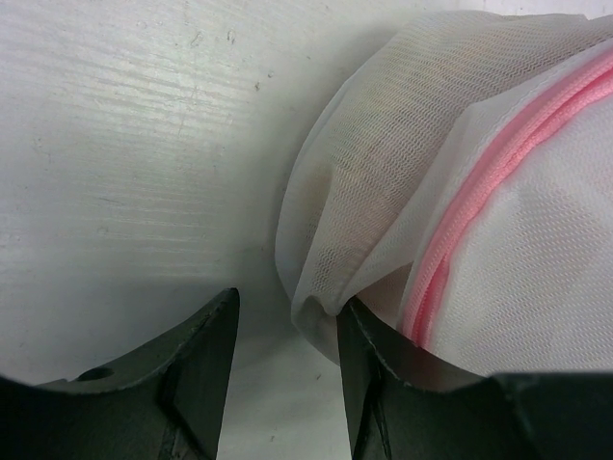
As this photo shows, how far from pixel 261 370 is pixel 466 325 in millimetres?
99

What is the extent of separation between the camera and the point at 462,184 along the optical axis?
0.285ft

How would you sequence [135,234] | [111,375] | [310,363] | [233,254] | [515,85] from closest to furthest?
[111,375], [515,85], [135,234], [233,254], [310,363]

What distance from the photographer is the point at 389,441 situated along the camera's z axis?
60 mm

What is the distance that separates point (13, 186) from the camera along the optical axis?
0.342 ft

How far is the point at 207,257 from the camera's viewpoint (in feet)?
0.461

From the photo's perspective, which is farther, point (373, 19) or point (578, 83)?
point (373, 19)

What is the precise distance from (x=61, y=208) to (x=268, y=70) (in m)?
0.083

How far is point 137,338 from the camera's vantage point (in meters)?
0.133

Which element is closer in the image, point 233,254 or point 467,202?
point 467,202

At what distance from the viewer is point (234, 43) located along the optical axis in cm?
12.9

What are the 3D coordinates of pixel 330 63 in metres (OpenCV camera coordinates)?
(0.010, -0.067, 0.151)

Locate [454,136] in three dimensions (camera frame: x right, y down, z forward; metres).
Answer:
(0.038, -0.024, 0.096)

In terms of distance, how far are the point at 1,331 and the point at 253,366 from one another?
90 mm

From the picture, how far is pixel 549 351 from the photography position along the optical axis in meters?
0.099

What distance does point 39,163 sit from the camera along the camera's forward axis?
10.7cm

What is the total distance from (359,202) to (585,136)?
2.29 inches

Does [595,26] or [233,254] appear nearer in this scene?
[595,26]

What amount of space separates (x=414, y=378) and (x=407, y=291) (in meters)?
0.034

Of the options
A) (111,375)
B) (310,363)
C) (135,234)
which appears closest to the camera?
(111,375)

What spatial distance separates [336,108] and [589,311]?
0.323 feet

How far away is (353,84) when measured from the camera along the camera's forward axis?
0.442ft

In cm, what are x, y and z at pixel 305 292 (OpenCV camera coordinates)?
(0.0, 2.2, 13.3)
